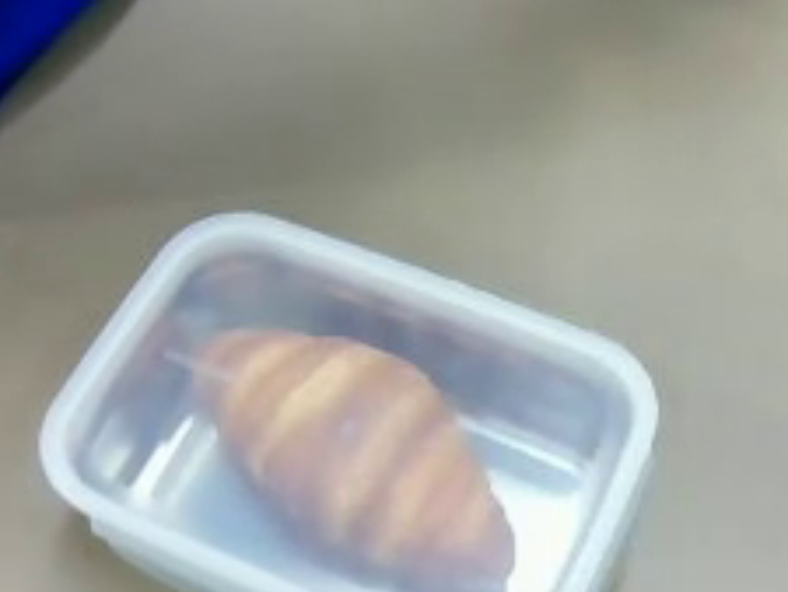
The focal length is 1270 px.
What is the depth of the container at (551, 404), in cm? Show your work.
Actual span ≈ 19.4 cm
Opposite edges: (86, 356), (618, 556)
Span in the image = √((618 − 86)² + (556 − 356)²) = 568 px
Depth = focal length × actual span ÷ span in the image = 1270 × 19.4 ÷ 568 = 43.4 cm
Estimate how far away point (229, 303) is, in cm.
47.8
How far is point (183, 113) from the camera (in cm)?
57.2
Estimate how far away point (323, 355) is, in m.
0.452
